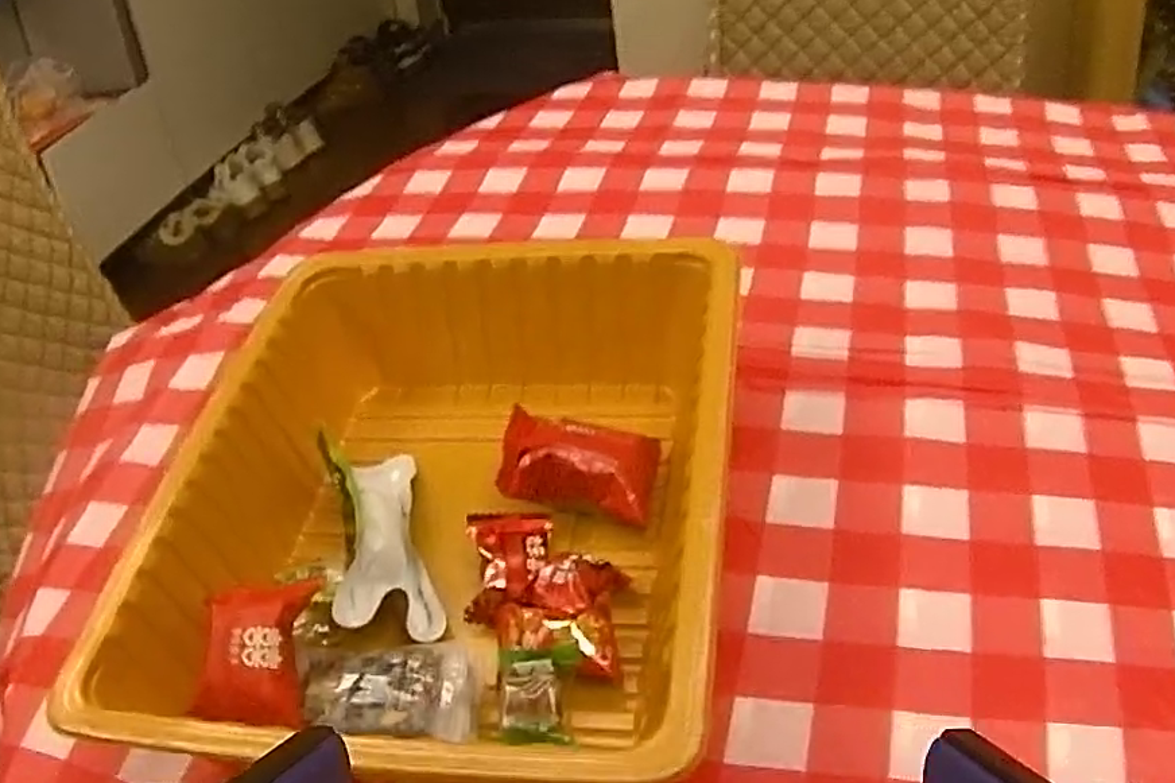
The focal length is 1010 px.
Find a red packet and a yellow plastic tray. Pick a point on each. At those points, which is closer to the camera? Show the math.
Red packet: at (569, 464), depth: about 40.4 cm
Yellow plastic tray: at (411, 349), depth: about 48.8 cm
Compare the depths: 40.4 < 48.8
Closer to the camera: red packet
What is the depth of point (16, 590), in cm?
48.6
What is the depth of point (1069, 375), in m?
0.460
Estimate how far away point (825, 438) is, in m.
0.446
